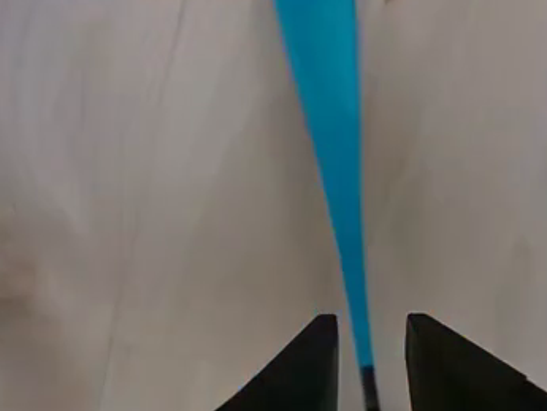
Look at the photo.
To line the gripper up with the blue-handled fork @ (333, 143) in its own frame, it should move 0.7 cm to the left and 3.7 cm up.
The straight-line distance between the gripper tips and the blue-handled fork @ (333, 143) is 4.4 cm.
